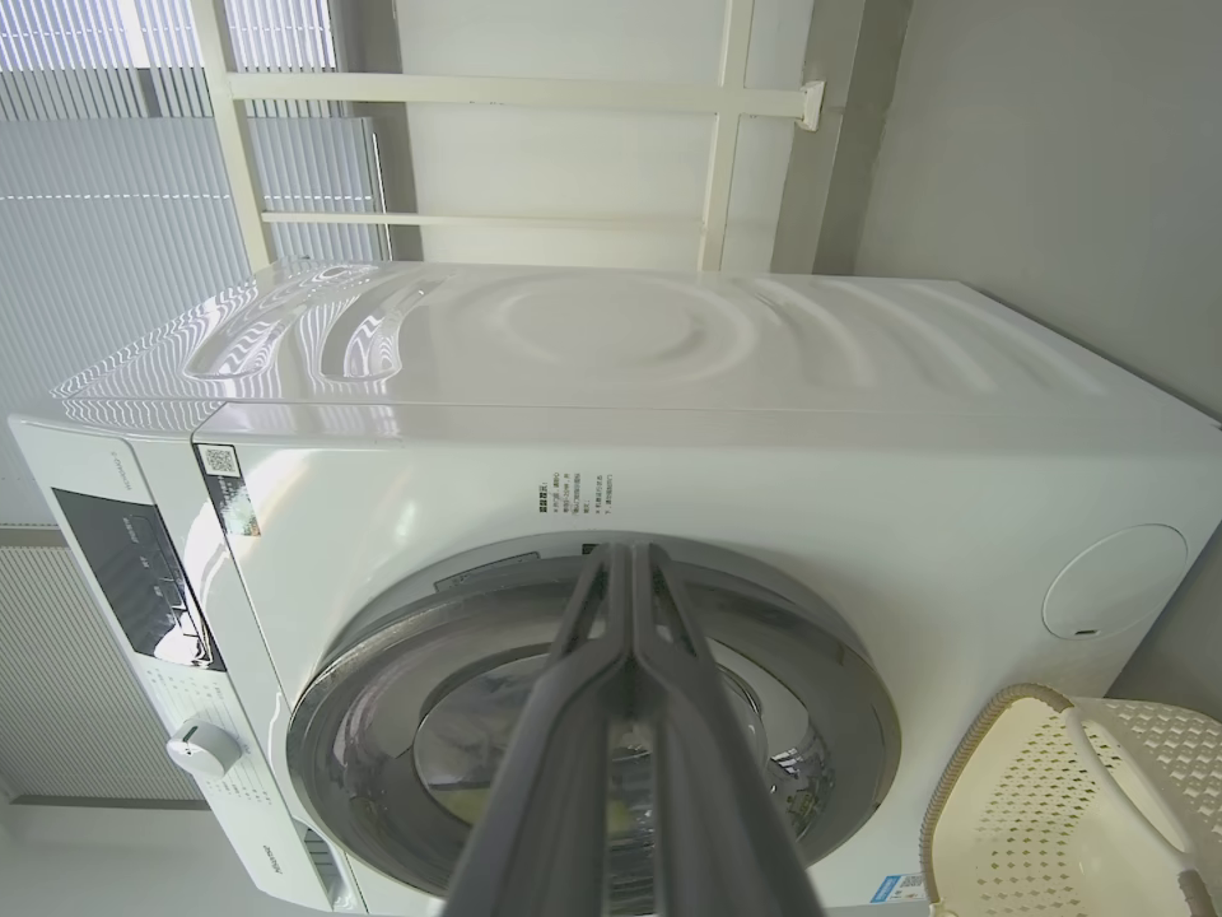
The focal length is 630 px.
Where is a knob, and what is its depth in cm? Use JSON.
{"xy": [201, 749], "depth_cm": 49.6}
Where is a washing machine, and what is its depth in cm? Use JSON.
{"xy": [343, 469], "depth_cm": 36.6}
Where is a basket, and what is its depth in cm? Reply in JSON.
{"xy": [1034, 842], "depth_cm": 54.3}
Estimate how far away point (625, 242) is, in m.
1.077
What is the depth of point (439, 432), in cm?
37.3
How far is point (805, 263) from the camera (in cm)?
98.1
